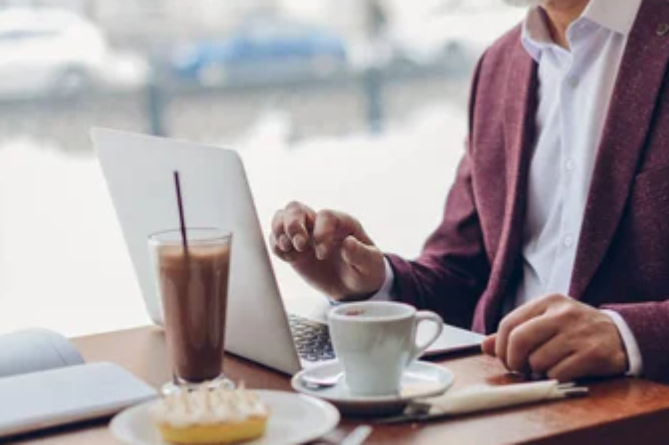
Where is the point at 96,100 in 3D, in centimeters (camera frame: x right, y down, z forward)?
(-34, -17, 201)

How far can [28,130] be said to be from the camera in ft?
6.45

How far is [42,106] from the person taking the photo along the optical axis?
6.47ft

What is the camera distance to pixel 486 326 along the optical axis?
5.84 ft

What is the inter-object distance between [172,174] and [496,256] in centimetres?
54

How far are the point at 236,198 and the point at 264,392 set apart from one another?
18cm

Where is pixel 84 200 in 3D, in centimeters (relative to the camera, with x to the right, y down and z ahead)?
(-36, -3, 206)

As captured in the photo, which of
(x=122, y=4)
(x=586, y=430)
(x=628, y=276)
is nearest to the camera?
(x=586, y=430)

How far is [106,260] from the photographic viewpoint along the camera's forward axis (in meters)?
2.07

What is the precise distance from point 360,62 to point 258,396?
44.6 inches

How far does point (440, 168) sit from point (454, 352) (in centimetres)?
105

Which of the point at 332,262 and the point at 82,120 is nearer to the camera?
the point at 332,262

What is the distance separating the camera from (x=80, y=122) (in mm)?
2014

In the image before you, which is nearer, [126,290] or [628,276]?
[628,276]

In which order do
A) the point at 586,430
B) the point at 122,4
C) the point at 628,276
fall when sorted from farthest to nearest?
the point at 122,4
the point at 628,276
the point at 586,430

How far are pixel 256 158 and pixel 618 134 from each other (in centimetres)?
79

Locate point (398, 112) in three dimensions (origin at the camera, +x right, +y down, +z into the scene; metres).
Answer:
(0.11, -0.19, 2.38)

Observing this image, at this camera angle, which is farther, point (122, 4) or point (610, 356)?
point (122, 4)

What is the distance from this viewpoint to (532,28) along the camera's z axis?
1797 mm

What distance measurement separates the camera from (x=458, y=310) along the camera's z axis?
185 cm

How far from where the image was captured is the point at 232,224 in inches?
52.3

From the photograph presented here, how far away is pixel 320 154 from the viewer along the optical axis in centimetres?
228

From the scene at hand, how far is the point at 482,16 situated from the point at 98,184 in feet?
2.50
